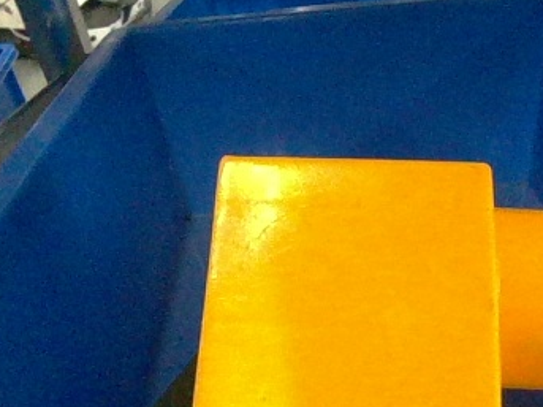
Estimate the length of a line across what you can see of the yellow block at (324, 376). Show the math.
Real size ≈ 3.3 cm
Opposite edges: (197, 376), (499, 376)
Size in the image = 499 − 197 = 302 px
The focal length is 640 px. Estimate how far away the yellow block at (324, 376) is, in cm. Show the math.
Distance from the camera = focal length × real size / size in the image = 640 × 3.3 / 302 = 7.0 cm
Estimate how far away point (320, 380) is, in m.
0.069
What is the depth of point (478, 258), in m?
0.075
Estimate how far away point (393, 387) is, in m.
0.069
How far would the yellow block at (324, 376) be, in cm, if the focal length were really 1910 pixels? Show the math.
Distance from the camera = focal length × real size / size in the image = 1910 × 3.3 / 302 = 20.9 cm
